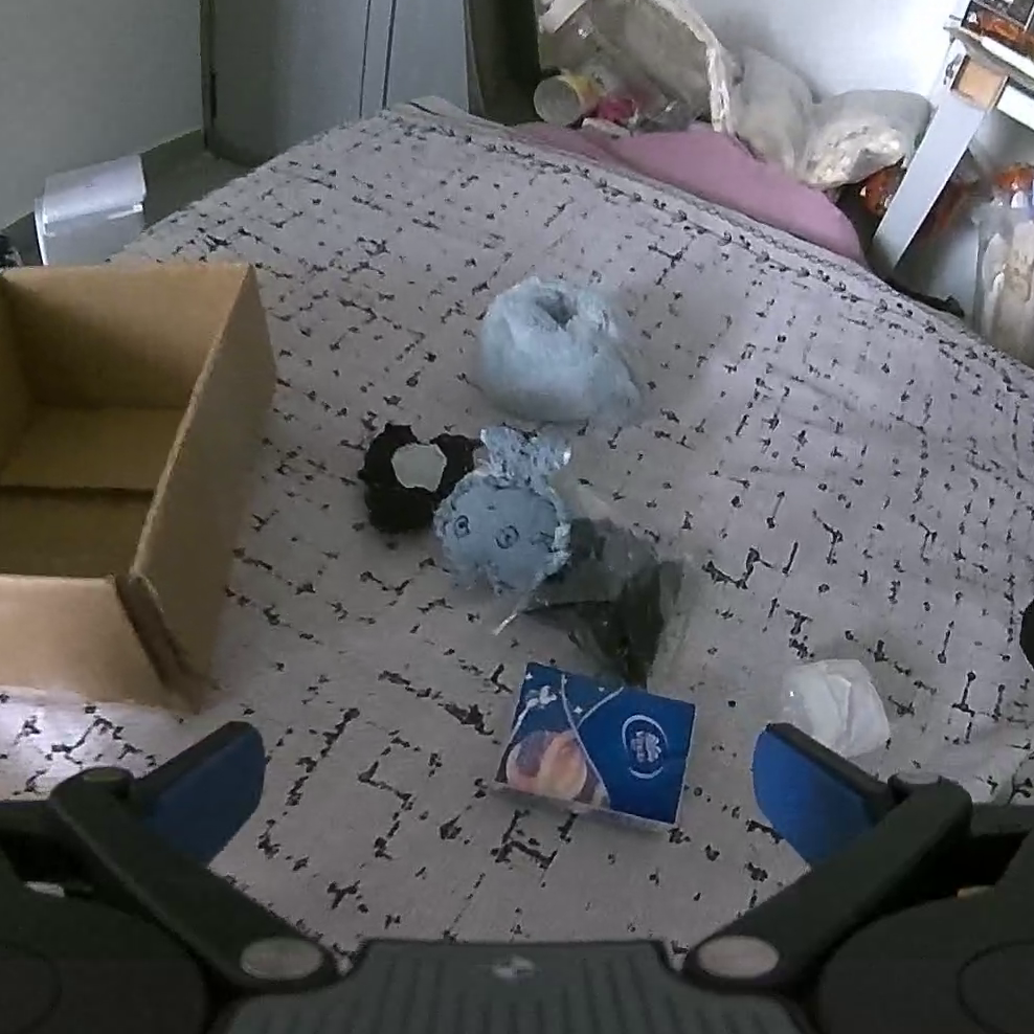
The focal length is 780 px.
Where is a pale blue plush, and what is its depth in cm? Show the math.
Location: (557, 344)
Edge pixels: (480, 347), (630, 355)
Apparent size = √((630 − 480)² + (355 − 347)²) = 150 px
Physical size ≈ 7.9 cm
Depth = focal length × physical size / apparent size = 780 × 7.9 / 150 = 41.1 cm
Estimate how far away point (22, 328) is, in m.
0.35
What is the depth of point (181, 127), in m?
1.41
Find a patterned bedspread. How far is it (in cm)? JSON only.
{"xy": [871, 486], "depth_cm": 41.4}
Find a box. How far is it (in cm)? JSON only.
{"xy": [39, 523], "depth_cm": 34.0}
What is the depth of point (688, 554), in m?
0.37
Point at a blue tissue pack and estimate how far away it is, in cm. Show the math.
Location: (585, 745)
Edge pixels: (514, 725), (686, 768)
Apparent size = √((686 − 514)² + (768 − 725)²) = 177 px
Physical size ≈ 6.8 cm
Depth = focal length × physical size / apparent size = 780 × 6.8 / 177 = 30.0 cm
